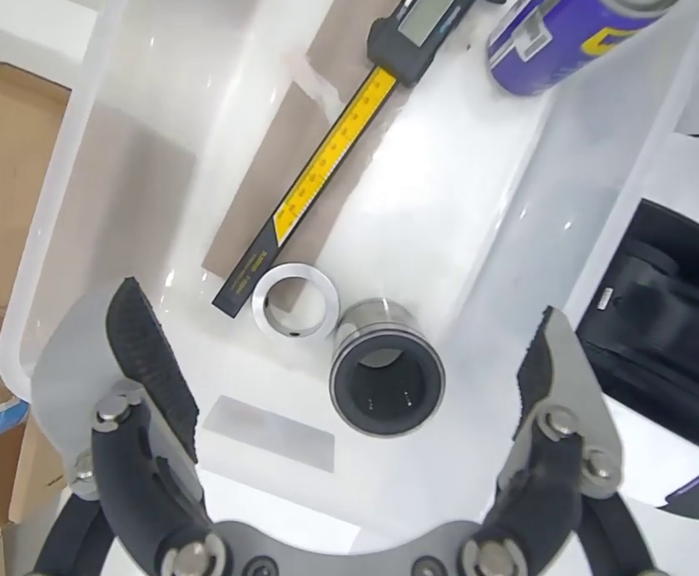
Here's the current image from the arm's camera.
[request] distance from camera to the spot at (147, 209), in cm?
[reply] 19.7 cm.
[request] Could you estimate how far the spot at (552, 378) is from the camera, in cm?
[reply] 9.6 cm.
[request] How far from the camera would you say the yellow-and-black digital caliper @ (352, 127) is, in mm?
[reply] 217 mm.
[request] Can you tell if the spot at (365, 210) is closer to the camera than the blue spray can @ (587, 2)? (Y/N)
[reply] N.
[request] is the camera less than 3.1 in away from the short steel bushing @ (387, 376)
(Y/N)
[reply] N.
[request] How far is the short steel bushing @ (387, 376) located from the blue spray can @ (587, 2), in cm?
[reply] 17.0 cm.
